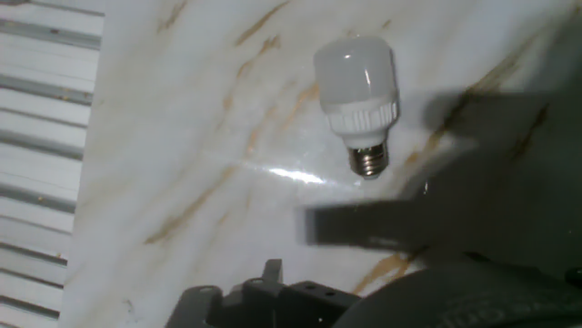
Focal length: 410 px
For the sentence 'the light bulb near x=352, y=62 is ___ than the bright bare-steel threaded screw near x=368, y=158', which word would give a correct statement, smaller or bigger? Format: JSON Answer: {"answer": "bigger"}
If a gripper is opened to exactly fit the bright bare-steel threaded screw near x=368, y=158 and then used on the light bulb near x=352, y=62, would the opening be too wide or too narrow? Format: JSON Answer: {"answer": "too narrow"}
